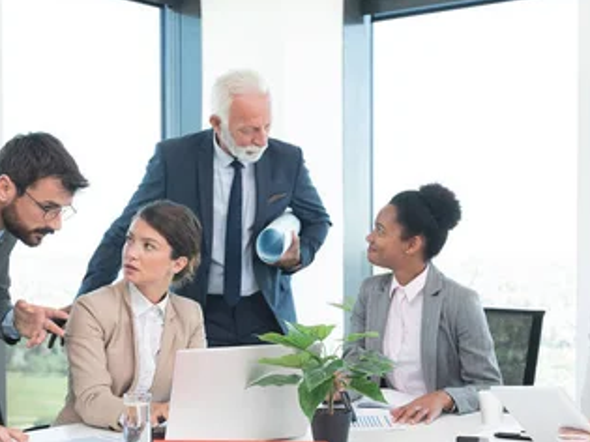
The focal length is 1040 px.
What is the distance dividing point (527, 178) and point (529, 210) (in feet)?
0.55

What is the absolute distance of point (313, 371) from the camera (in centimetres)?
232

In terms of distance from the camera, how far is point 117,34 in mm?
5601

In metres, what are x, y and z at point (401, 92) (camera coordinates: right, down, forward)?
(0.61, -0.73, 5.92)

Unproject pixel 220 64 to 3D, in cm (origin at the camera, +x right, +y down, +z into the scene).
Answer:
(-40, -83, 562)

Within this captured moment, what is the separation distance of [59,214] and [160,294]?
1.51ft

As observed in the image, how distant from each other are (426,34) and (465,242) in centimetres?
118

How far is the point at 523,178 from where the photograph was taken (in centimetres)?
542

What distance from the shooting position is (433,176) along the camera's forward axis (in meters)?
5.78

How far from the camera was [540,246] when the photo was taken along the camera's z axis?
533 centimetres

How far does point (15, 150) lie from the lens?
270 cm

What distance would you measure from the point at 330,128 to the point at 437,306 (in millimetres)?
2473

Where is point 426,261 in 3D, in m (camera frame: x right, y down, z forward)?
(0.45, 0.14, 3.51)

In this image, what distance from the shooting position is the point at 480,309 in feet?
10.9

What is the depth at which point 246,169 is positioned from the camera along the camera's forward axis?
371cm

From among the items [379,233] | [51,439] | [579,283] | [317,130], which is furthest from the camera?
[317,130]

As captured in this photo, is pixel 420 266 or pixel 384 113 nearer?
pixel 420 266

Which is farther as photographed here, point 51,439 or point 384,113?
point 384,113

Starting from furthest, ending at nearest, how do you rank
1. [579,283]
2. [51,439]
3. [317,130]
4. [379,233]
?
[317,130], [579,283], [379,233], [51,439]

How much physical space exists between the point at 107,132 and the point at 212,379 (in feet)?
11.1

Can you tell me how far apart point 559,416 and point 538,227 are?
11.1 ft

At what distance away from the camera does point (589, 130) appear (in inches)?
175

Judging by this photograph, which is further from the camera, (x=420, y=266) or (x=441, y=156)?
(x=441, y=156)
